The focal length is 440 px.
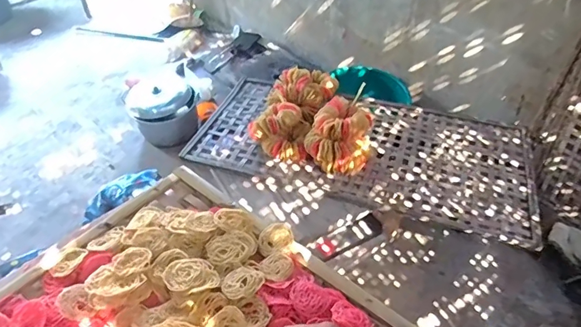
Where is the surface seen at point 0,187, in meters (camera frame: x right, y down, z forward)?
(-1.352, 0.113, 2.060)

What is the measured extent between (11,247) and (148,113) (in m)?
0.783

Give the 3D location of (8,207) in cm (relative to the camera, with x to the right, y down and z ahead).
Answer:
(-125.4, 19.4, 196.3)

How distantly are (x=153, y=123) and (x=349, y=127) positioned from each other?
1.071 metres

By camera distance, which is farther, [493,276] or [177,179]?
[493,276]

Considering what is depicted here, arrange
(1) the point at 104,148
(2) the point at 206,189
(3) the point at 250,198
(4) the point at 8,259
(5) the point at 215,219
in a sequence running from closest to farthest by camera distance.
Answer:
(5) the point at 215,219, (2) the point at 206,189, (3) the point at 250,198, (4) the point at 8,259, (1) the point at 104,148

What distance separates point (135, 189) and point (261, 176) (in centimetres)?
56.7

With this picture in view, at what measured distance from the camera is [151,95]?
2.109 metres

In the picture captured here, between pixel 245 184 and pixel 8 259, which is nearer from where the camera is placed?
pixel 245 184

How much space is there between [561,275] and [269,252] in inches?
49.44

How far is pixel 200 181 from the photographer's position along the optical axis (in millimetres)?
928

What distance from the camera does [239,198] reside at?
1.485 m

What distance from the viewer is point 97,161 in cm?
215.6

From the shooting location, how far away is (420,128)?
1.713 metres

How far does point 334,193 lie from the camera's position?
1.473 meters

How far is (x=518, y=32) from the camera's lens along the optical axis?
1.629m

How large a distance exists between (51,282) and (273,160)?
960 mm

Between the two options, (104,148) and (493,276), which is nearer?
(493,276)

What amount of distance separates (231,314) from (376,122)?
1.230 m

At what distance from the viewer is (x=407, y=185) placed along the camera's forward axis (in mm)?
1491

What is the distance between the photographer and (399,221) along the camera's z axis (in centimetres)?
172.1

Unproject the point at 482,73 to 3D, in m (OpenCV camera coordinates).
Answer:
(0.801, -0.373, 1.836)

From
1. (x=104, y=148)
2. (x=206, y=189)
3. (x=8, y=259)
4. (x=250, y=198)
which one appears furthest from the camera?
(x=104, y=148)
